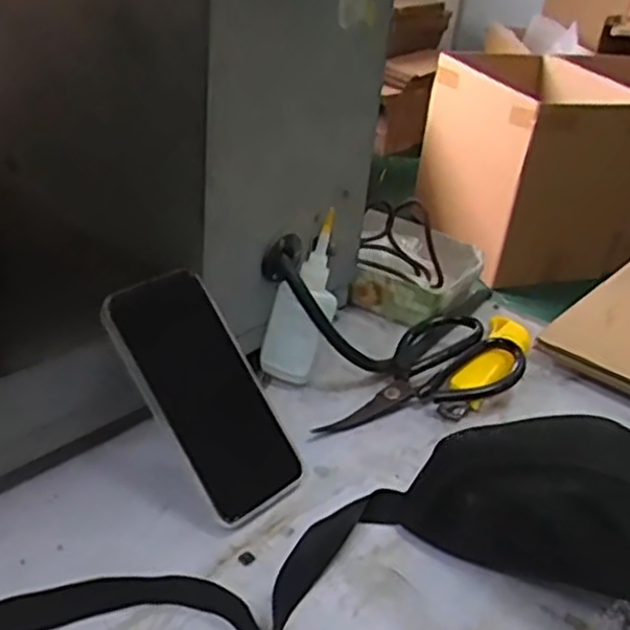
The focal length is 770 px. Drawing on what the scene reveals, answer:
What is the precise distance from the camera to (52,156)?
64.2 centimetres

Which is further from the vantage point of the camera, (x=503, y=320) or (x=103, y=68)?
(x=503, y=320)

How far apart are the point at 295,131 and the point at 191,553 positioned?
0.981 feet

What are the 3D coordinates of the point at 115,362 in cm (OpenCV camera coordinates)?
(-12.6, 3.0, 48.3)

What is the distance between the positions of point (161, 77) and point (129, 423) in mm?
240

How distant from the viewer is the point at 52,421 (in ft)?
1.512

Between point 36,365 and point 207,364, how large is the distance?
0.110 m

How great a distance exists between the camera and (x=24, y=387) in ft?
1.452

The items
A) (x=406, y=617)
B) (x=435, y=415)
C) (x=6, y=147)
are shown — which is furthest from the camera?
(x=6, y=147)

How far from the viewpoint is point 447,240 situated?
0.781 meters

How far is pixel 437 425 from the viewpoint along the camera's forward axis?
597 mm

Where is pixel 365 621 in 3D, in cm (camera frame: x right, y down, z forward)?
(2.8, 17.2, 43.4)

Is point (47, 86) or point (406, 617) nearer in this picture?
point (406, 617)

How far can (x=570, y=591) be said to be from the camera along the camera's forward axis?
0.458 m

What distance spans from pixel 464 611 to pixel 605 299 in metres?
0.446

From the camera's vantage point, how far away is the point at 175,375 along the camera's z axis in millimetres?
493

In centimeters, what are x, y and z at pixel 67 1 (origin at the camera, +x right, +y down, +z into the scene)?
(-17.8, -22.5, 54.9)

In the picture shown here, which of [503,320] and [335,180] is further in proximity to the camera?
[503,320]

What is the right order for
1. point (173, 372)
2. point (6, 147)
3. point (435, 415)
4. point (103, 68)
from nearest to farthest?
point (173, 372), point (103, 68), point (435, 415), point (6, 147)

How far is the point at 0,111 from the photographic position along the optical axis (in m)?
0.663

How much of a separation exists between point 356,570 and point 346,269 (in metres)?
0.303

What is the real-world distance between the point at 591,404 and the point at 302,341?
249 millimetres

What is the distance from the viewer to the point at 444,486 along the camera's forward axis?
47.0cm
